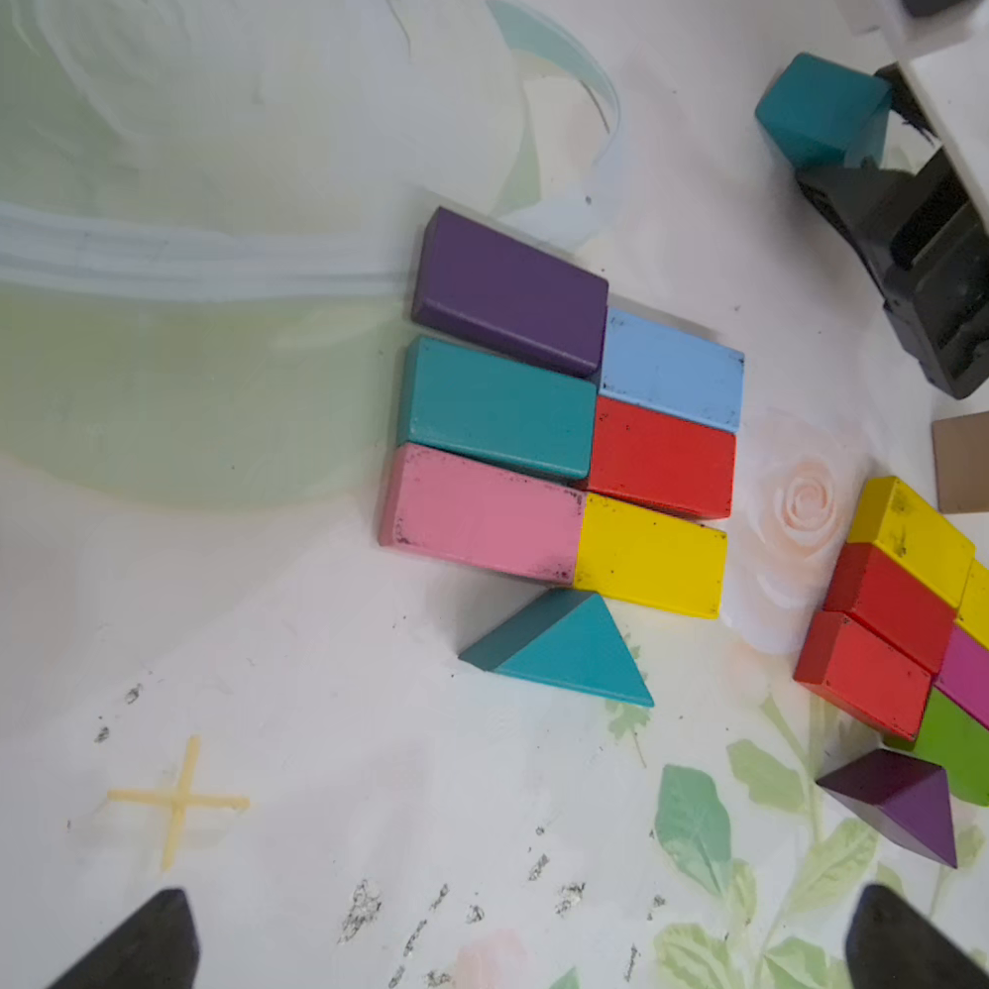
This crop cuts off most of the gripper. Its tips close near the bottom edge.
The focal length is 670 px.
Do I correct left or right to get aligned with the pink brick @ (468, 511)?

left

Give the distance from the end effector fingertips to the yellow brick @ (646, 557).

approximately 14.2cm

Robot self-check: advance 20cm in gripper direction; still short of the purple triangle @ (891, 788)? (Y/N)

N

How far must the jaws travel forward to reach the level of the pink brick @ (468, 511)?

approximately 11.8cm

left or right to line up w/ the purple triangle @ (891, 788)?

right

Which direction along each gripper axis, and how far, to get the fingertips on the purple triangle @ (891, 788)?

right: 14.1cm; down: 10.7cm; forward: 13.1cm

